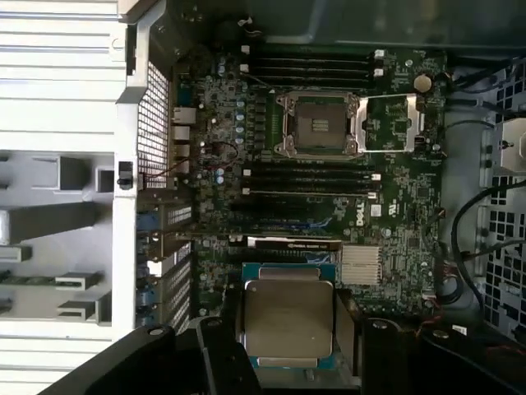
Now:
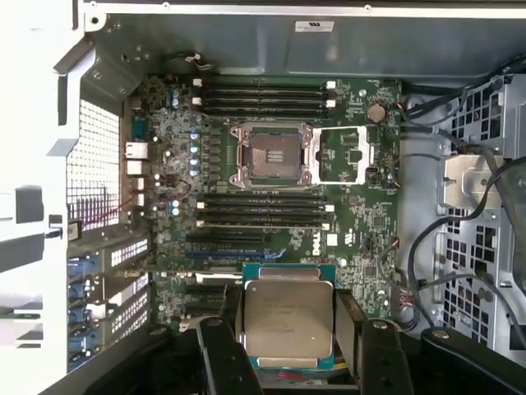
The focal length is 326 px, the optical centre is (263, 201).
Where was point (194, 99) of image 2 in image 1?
[242, 66]
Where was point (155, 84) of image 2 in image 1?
[201, 52]
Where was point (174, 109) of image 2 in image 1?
[219, 77]
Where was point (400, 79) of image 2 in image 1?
[446, 50]
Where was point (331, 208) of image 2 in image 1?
[377, 177]
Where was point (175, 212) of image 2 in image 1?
[219, 181]
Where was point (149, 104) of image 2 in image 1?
[194, 72]
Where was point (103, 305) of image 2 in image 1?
[160, 263]
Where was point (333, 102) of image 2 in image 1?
[381, 71]
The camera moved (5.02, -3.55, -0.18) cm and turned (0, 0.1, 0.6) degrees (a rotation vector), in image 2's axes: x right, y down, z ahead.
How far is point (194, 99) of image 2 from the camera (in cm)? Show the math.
Same point in image 1: (242, 66)
Lens distortion: small
Without the rotation = (242, 66) rotated by (0, -0.1, -0.6) degrees = (240, 66)
Disparity in x = 240 - 194 = 46 px
Pixels from centre = 240 - 263 = -23 px
Depth = (focal length * move right - pixels from centre * move ahead) / disparity = (326 * 5.02 - (-23) * (-0.18)) / 46 = (1636.52 - 4.14) / 46 = 1632.38 / 46 = 35.5 cm
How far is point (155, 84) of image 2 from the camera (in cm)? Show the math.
Same point in image 1: (201, 52)
Lens distortion: small
Without the rotation = (201, 52) rotated by (0, -0.1, -0.6) degrees = (199, 53)
Disparity in x = 199 - 155 = 44 px
Pixels from centre = 199 - 263 = -64 px
Depth = (focal length * move right - pixels from centre * move ahead) / disparity = (326 * 5.02 - (-64) * (-0.18)) / 44 = (1636.52 - 11.52) / 44 = 1625 / 44 = 36.9 cm
